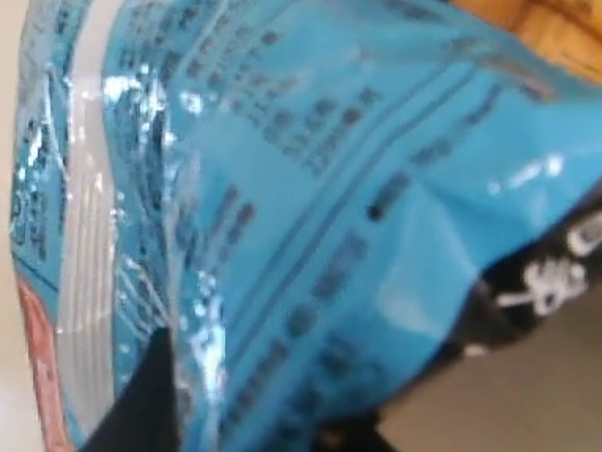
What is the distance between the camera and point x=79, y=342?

12.1 centimeters

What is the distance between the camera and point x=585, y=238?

6.8 centimeters

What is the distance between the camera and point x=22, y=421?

29.5 centimeters

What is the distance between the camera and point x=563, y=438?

15.6 centimeters

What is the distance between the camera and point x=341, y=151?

7.3 centimeters

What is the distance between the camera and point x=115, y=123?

10.7 centimeters

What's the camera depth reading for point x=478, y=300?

6.8 centimeters

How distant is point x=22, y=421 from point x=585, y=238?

27.2 centimeters

